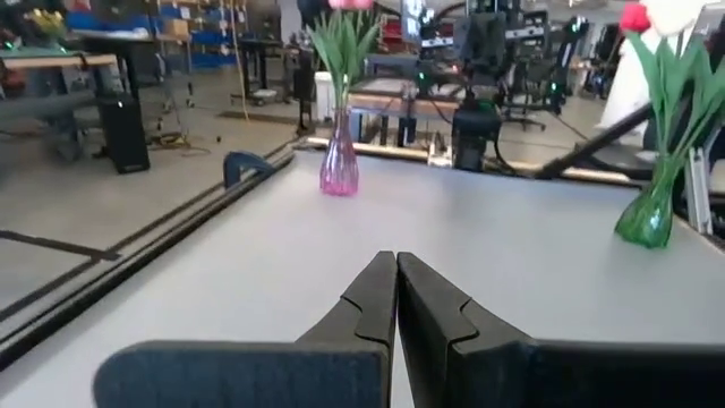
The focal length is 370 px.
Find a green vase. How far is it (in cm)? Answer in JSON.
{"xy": [642, 228], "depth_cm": 52.0}
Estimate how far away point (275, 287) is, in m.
0.400
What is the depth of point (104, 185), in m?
2.831
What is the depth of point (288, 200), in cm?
60.5
